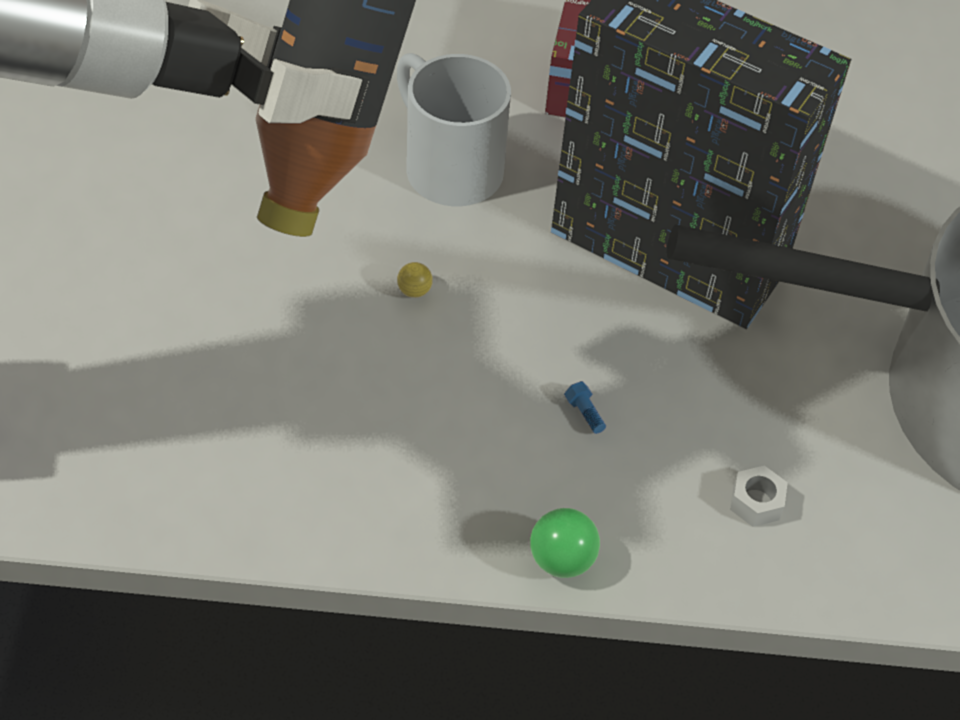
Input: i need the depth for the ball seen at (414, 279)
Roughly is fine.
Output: 1114 millimeters
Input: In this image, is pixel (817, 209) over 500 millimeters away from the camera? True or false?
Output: true
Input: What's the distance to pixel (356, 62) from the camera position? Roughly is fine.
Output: 782 millimeters
